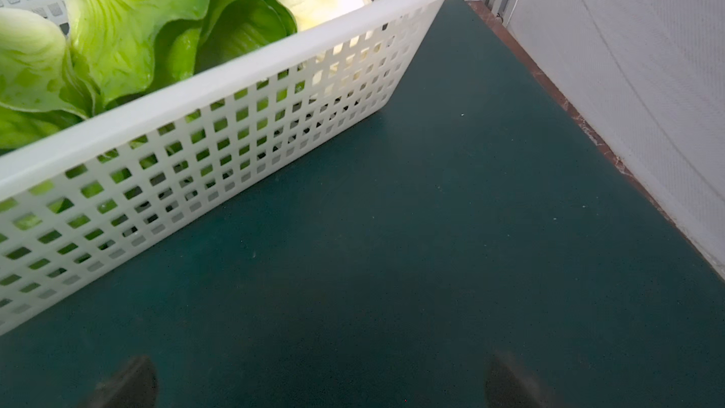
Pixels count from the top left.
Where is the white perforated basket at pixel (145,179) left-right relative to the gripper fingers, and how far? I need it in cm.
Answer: 8 centimeters left
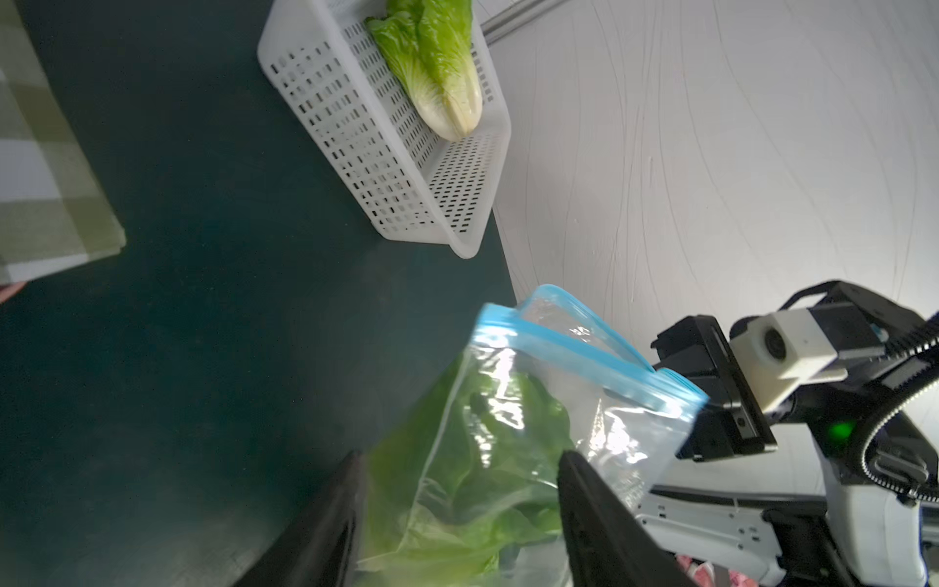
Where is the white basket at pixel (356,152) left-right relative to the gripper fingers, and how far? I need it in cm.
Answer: 9 centimeters left
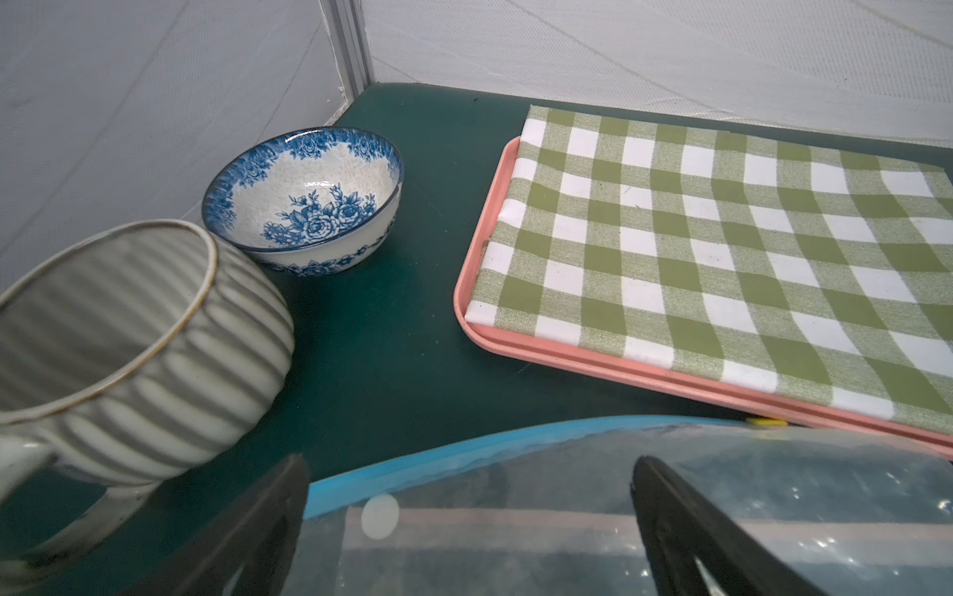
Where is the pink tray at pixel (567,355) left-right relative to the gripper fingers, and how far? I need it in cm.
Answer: 5 centimeters right
